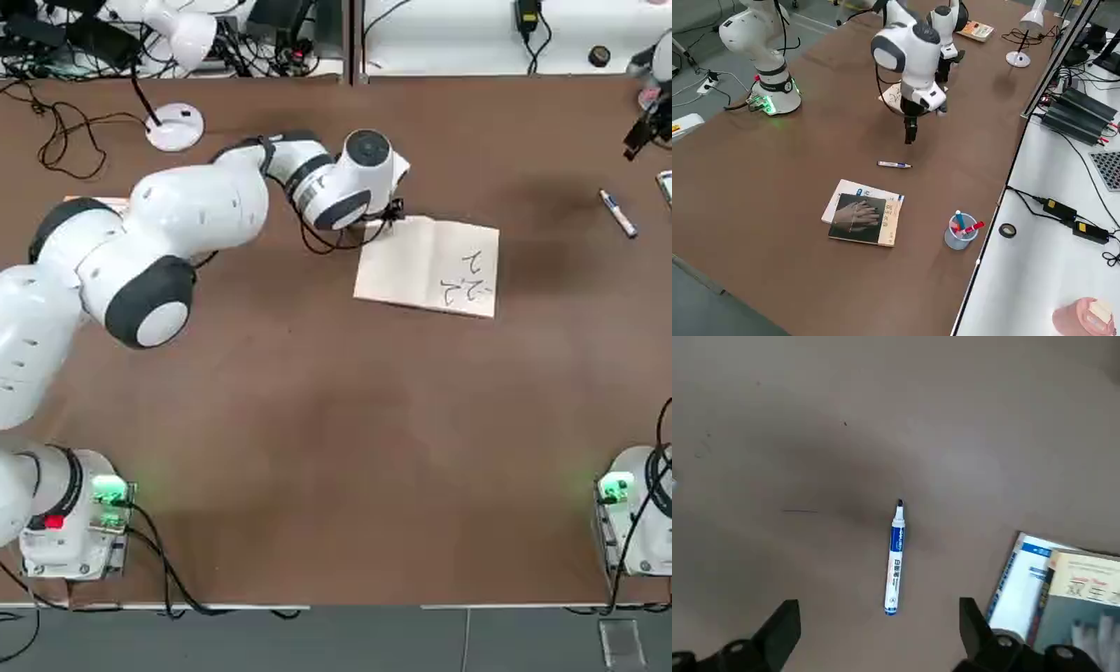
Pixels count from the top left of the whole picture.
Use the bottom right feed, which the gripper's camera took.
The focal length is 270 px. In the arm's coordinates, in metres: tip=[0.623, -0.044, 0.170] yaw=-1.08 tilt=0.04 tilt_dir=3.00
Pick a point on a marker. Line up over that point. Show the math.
Marker: at (895, 560)
Spot straight below the gripper: (893, 534)
Gap right in the image ≈ 0.003 m
Gap up in the image ≈ -0.031 m
Image right, in the arm's axes = (cos(yaw), sin(yaw)) = (cos(-1.08), sin(-1.08)) = (0.471, -0.882)
Image up, in the arm's axes = (-sin(yaw), cos(yaw)) = (0.882, 0.471)
Move = gap right × image right + gap up × image up = 0.003 × (0.471, -0.882) + (-0.031) × (0.882, 0.471) = (-0.026, -0.017) m
New position = tip + move = (0.623, -0.044) + (-0.026, -0.017) = (0.597, -0.061) m
Length of the move = √((-0.026)² + (-0.017)²) = 0.031 m
Lined up to begin with (within 0.02 m)? 0.031 ≥ 0.02, so no
